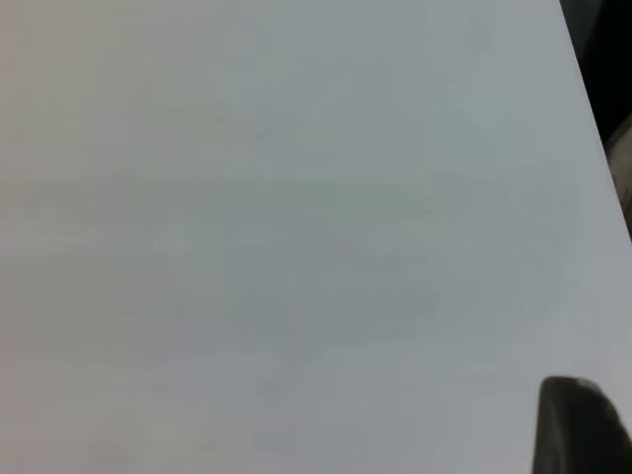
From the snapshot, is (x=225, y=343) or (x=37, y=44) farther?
(x=37, y=44)

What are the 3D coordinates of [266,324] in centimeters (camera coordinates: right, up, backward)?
(-2.9, -5.1, -47.4)

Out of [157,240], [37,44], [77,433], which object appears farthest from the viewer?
[37,44]

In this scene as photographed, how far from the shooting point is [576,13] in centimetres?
97.8

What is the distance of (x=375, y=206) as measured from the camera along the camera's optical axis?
52.0cm

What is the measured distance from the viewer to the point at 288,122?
0.543 metres

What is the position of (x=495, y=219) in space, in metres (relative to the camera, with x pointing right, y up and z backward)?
(0.118, 0.011, -0.526)

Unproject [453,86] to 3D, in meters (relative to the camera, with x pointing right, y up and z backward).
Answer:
(0.098, 0.107, -0.573)

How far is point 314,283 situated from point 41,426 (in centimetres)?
16.9

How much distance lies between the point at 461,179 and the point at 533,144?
0.063 m

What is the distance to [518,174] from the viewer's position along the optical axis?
54.4cm

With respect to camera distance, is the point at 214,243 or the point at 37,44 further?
the point at 37,44

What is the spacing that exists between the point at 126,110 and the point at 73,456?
0.223 m

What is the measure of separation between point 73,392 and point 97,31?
25.6 centimetres

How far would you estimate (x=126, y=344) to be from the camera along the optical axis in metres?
0.459

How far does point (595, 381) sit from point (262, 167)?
24.3cm

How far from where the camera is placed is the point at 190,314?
471mm

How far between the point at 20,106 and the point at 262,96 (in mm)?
156

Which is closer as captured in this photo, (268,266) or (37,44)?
(268,266)

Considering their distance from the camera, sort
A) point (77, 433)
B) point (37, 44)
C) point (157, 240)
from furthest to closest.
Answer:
1. point (37, 44)
2. point (157, 240)
3. point (77, 433)

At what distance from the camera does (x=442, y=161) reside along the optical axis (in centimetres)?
54.2

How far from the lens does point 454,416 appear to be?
461 millimetres

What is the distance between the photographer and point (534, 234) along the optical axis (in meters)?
0.524
